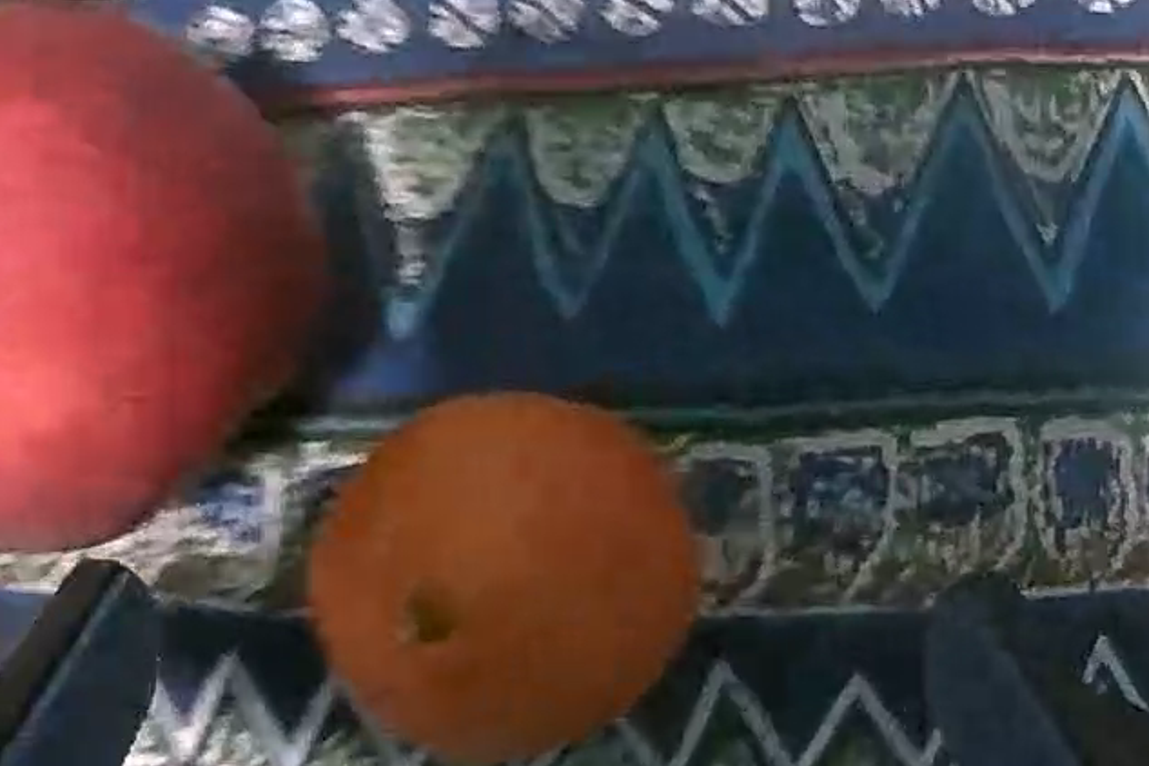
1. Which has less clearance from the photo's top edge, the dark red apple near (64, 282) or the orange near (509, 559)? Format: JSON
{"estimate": "the dark red apple"}
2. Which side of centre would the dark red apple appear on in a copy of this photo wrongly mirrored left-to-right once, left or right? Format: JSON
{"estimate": "right"}
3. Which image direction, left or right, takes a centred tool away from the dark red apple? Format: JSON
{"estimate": "right"}
